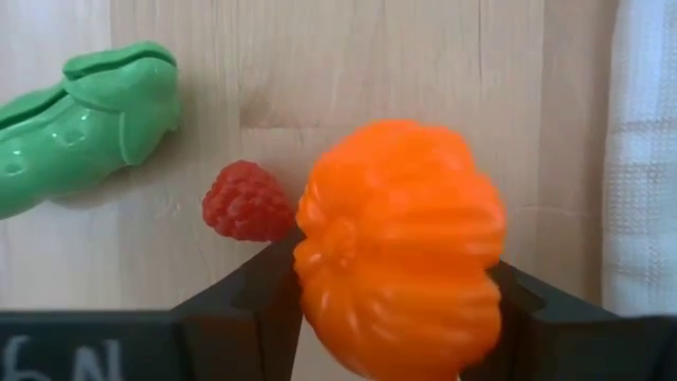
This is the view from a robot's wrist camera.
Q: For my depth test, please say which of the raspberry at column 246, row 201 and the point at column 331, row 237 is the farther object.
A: The raspberry at column 246, row 201.
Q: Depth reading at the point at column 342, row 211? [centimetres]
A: 7.3 cm.
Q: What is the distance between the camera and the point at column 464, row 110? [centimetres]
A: 10.7 cm.
